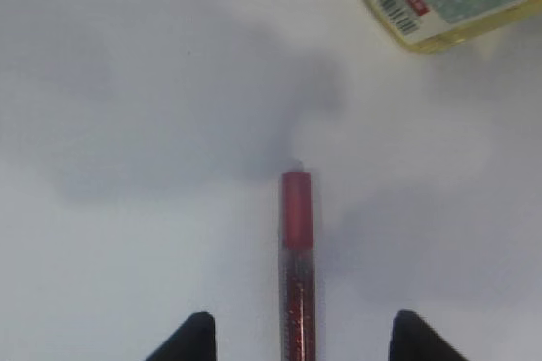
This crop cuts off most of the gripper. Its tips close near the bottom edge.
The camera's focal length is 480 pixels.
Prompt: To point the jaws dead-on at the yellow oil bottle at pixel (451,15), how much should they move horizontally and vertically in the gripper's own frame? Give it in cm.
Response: Go 5.4 cm right and 7.9 cm up.

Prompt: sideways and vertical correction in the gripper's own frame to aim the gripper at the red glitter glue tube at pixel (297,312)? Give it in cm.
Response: It's 0.2 cm left and 3.7 cm down.

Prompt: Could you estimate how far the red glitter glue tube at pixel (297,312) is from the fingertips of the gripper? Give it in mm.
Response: Something like 83 mm.

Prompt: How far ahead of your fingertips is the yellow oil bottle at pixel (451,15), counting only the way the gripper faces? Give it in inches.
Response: Around 3.6 in forward.

